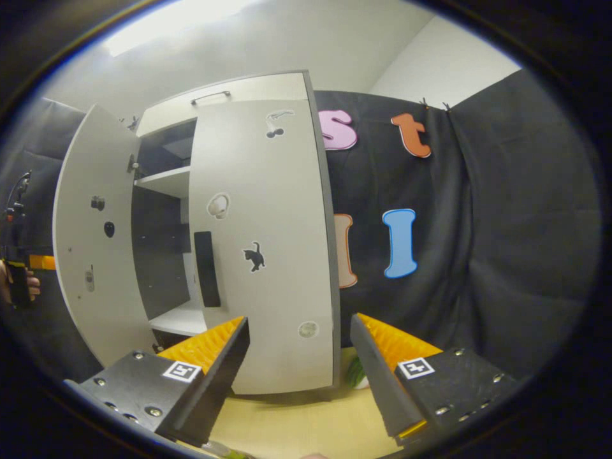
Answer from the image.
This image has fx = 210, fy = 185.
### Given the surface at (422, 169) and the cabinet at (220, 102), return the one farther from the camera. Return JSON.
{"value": "surface at (422, 169)"}

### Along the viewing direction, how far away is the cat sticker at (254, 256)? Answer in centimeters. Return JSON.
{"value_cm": 37.8}

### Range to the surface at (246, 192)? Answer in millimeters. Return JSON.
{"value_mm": 378}

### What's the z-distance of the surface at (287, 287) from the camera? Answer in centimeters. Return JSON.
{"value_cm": 38.0}

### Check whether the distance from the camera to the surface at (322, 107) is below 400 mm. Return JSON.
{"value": false}

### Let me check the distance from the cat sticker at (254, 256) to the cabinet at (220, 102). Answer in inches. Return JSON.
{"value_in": 18.1}

